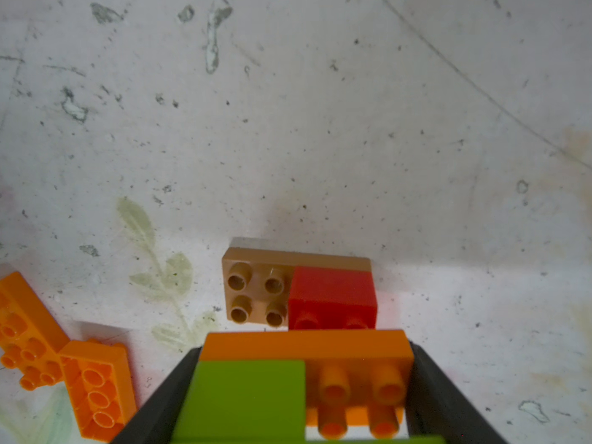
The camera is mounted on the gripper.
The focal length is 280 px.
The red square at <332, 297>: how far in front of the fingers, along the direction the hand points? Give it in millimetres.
~14 millimetres

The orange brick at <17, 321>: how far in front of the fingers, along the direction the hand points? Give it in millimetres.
~42 millimetres

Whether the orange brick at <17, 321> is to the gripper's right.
no

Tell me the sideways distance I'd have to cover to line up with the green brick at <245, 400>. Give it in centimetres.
left by 1.5 centimetres

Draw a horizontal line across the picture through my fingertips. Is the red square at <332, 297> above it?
yes

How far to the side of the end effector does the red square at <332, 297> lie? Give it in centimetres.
right by 1.0 centimetres

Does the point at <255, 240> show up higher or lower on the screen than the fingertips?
higher

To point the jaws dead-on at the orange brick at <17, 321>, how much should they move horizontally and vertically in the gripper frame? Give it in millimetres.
left by 150 millimetres, down by 31 millimetres

